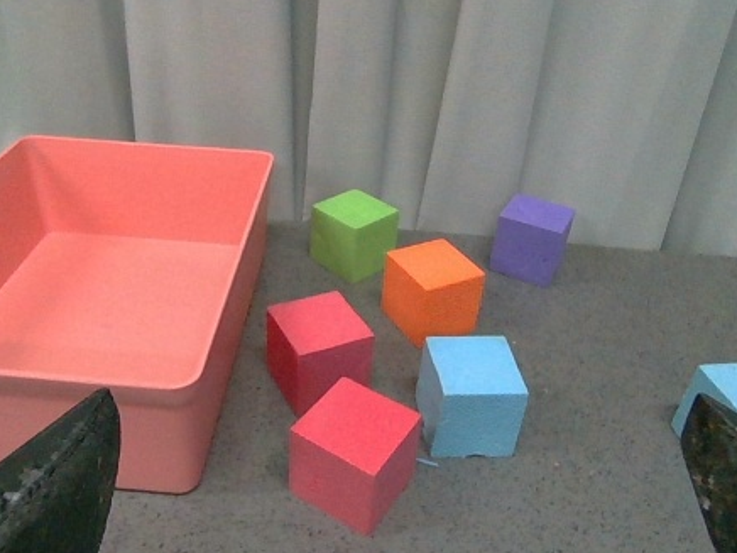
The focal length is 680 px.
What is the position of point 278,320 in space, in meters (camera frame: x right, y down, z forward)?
(-0.065, 0.032, 0.480)

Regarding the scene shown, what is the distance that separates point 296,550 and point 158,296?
0.944 ft

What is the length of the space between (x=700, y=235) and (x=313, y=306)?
0.47 metres

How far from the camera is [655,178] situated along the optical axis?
2.292ft

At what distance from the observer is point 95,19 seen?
65.1 cm

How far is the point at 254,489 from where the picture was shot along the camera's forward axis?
42.5cm

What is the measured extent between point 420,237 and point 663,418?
0.31 metres

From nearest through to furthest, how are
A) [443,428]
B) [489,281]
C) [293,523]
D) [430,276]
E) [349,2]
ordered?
[293,523]
[443,428]
[430,276]
[349,2]
[489,281]

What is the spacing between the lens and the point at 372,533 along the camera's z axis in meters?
0.41

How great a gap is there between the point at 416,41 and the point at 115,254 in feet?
1.17

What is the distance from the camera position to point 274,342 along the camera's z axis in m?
0.49

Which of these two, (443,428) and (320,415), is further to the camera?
(443,428)

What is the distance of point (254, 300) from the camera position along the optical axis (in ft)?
1.98

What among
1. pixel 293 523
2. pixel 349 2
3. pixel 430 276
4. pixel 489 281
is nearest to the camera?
pixel 293 523

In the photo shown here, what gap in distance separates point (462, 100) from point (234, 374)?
343 millimetres

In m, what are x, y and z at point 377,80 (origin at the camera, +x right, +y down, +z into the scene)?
(0.009, -0.189, 0.658)

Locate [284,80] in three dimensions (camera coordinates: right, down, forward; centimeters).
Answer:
(-8.3, -19.4, 67.1)

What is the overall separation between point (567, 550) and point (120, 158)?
19.93 inches

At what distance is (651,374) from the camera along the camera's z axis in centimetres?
56.2

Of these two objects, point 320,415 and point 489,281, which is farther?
point 489,281

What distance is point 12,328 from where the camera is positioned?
1.778ft

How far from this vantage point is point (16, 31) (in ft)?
2.08
